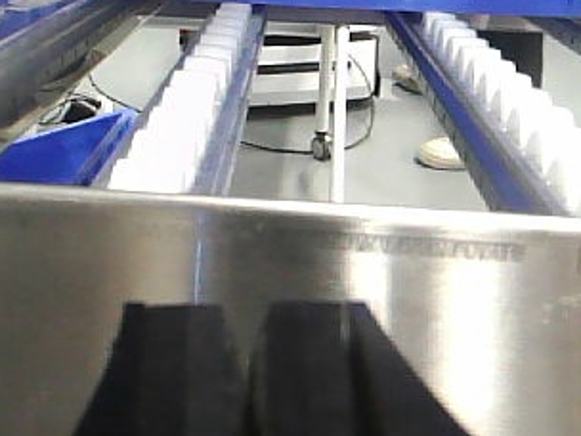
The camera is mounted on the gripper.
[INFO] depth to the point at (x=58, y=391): 22.6 centimetres
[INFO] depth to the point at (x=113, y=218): 20.5 centimetres
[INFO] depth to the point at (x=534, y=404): 22.1 centimetres
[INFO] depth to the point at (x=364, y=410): 9.6 centimetres
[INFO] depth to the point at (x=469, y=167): 44.1 centimetres
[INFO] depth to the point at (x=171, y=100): 39.0 centimetres
